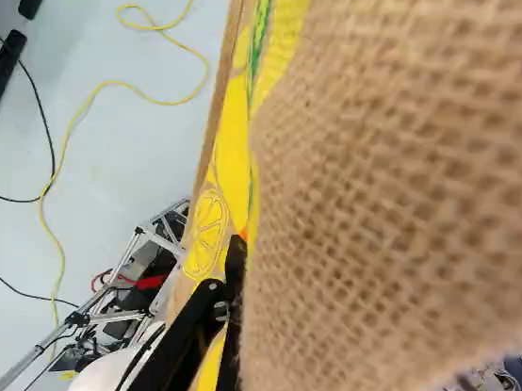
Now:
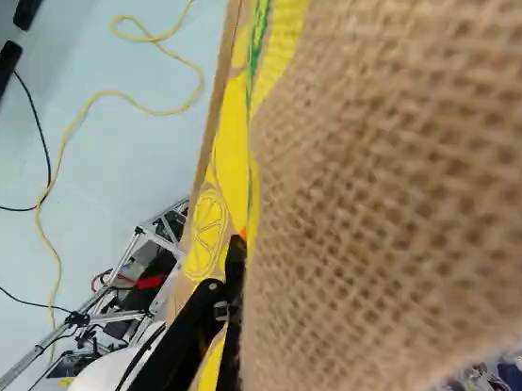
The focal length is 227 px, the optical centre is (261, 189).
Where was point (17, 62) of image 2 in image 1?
[22, 51]
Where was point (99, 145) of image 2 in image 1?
[103, 136]
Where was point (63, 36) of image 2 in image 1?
[68, 25]
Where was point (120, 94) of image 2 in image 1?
[125, 84]
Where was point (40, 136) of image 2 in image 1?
[44, 126]
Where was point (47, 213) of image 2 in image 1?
[50, 205]
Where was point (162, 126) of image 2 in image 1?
[167, 117]
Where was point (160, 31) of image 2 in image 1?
[166, 20]
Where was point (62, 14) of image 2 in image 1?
[68, 3]
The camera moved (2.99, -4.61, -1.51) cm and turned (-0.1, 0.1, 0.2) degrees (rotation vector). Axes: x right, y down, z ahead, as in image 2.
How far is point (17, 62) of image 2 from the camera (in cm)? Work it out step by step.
Match in image 1: (22, 51)
Lens distortion: too large to triangulate
Depth by eye ≈ 113.6 cm
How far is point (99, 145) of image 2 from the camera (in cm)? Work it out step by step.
Match in image 1: (103, 136)
Lens distortion: small
Corrected for the turn = (103, 136) rotated by (0.1, -0.1, -0.2) degrees = (102, 136)
Shift in y = 136 - 145 = -9 px, too small to triangulate
Depth by eye ≈ 120.6 cm
